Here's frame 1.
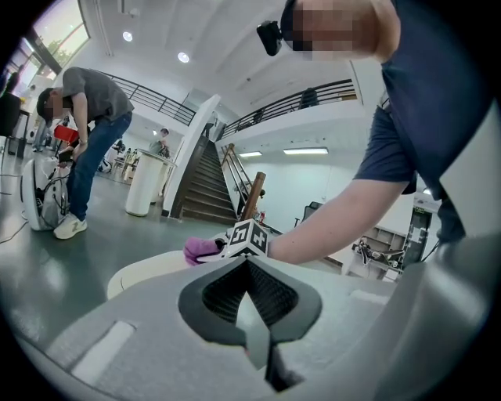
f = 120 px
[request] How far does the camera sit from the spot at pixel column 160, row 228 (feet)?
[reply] Estimated at 3.6 feet.
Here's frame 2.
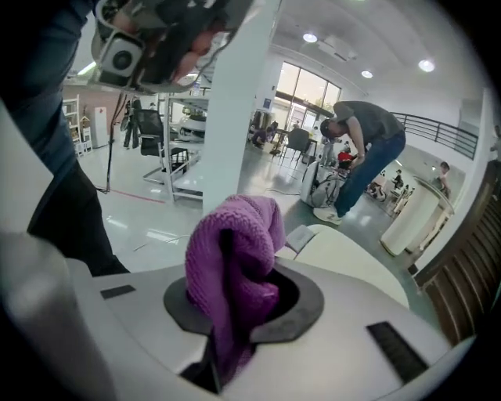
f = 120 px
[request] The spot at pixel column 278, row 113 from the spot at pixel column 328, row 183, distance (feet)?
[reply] Approximately 17.2 feet.
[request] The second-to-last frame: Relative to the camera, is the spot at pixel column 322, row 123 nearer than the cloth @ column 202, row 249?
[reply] No
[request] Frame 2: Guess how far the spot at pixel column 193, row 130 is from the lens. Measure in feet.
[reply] It's about 3.2 feet away.
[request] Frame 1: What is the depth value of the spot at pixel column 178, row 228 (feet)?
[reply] 4.4 feet from the camera.
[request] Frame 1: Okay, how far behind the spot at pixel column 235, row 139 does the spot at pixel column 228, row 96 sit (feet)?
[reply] I'd say 2.8 feet.
